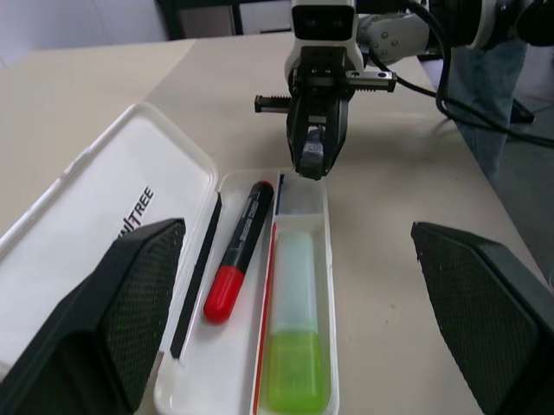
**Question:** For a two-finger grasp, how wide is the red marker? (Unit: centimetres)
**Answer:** 1.7

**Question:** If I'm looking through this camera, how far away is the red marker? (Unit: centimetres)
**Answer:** 22.3

